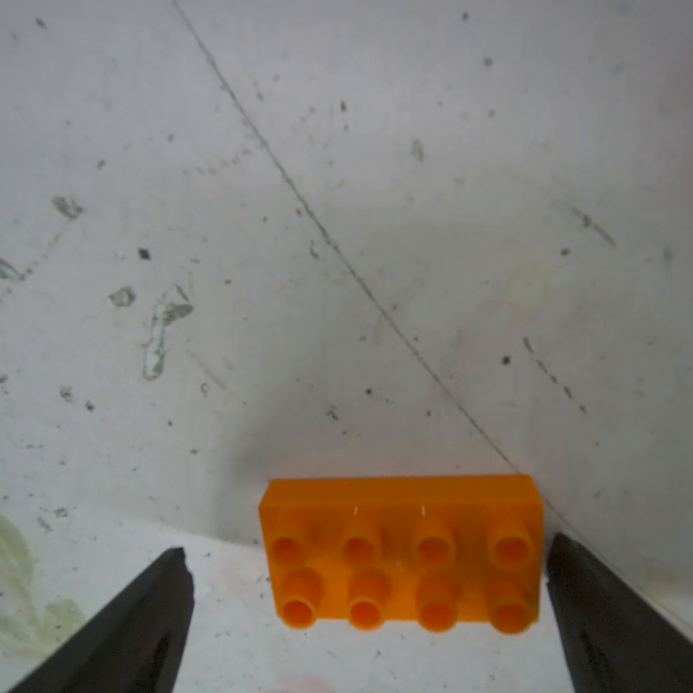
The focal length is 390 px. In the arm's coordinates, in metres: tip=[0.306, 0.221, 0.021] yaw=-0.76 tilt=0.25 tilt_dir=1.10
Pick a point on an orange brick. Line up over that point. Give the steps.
Orange brick: at (425, 549)
Going straight down, the gripper lands at: (370, 568)
Gap right in the image ≈ 0.013 m
Gap up in the image ≈ 0.010 m
Image right, in the arm's axes = (cos(yaw), sin(yaw)) = (cos(-0.76), sin(-0.76)) = (0.725, -0.689)
Image up, in the arm's axes = (-sin(yaw), cos(yaw)) = (0.689, 0.725)
Move = gap right × image right + gap up × image up = 0.013 × (0.725, -0.689) + 0.010 × (0.689, 0.725) = (0.016, -0.002) m
Target = tip + move = (0.306, 0.221) + (0.016, -0.002) = (0.322, 0.219) m
Length of the move = √(0.016² + (-0.002)²) = 0.016 m
Lined up already (within 0.02 m)? 0.016 < 0.02, so yes
